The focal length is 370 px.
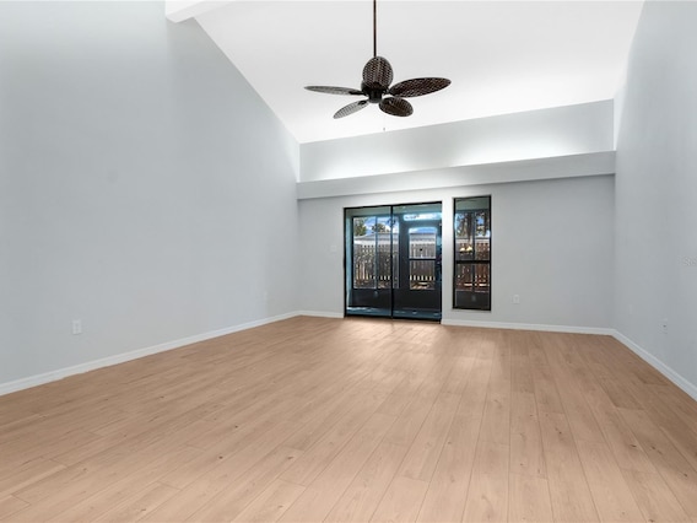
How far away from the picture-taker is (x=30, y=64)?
3226 mm

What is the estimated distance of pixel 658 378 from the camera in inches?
140

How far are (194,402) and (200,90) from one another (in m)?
4.21

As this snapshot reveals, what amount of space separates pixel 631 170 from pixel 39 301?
6.62 m

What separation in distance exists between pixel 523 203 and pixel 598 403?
3834 mm

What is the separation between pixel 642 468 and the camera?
1995mm

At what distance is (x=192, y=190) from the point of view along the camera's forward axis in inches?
196

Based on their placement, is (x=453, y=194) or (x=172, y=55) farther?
(x=453, y=194)

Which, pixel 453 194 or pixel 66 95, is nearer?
pixel 66 95

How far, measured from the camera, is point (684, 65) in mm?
3250

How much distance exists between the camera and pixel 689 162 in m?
3.16

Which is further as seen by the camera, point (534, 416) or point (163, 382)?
point (163, 382)

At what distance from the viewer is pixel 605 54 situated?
499 centimetres

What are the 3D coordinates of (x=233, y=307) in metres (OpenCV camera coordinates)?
(-1.80, 0.72, 5.74)

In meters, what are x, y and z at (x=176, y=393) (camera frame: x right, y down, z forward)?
(-1.46, 1.11, 3.09)

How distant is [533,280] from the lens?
237 inches

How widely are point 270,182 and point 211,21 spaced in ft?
8.24

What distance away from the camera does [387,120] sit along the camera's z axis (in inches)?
265

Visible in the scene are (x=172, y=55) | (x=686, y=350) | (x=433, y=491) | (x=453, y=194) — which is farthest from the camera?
(x=453, y=194)

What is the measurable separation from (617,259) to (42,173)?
6.92 m

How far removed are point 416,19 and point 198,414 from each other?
5025 mm

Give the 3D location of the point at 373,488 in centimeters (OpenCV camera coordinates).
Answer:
(12, 108, 179)

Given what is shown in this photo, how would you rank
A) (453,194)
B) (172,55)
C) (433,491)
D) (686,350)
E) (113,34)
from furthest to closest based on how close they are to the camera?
(453,194), (172,55), (113,34), (686,350), (433,491)
